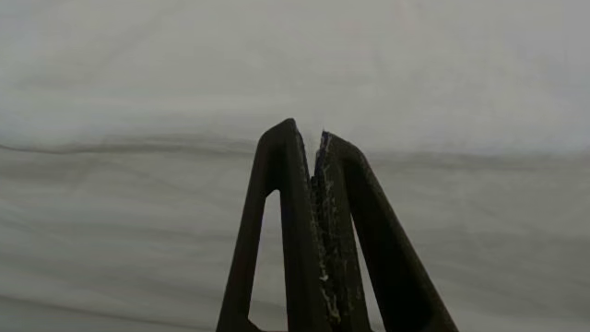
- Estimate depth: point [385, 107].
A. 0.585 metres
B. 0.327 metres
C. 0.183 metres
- B
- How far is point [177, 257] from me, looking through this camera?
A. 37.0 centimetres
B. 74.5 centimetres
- A
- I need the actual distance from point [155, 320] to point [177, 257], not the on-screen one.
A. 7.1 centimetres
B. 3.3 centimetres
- A
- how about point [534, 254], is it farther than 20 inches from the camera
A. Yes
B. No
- B
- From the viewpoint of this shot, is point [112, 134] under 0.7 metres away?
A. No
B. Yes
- B
